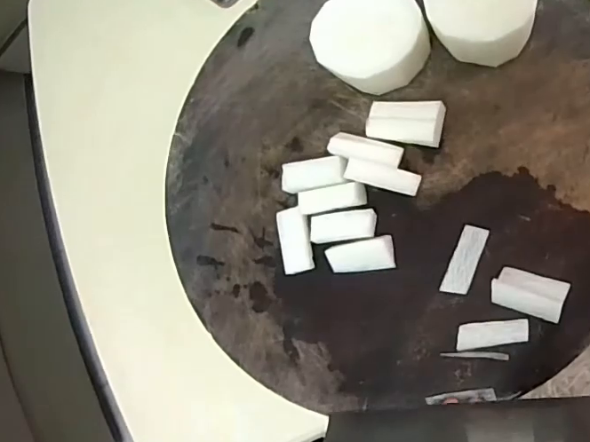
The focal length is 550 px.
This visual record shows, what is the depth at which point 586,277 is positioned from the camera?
0.836ft

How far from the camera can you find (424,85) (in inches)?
12.25

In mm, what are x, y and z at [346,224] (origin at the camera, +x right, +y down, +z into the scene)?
(29, 2, 307)

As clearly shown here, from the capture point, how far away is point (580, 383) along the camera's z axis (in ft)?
2.163

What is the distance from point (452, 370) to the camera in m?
0.279

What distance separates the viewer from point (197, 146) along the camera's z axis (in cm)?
37.3

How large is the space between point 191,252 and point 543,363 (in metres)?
0.231

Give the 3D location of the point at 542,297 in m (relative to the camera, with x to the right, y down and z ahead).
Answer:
(0.128, 0.039, 0.260)

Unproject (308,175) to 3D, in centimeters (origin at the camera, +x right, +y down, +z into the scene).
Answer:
(0.7, -2.6, 32.0)

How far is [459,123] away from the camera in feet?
0.983

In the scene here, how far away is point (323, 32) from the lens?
30.0 centimetres

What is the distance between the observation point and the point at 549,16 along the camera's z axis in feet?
0.936

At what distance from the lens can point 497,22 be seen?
254 millimetres
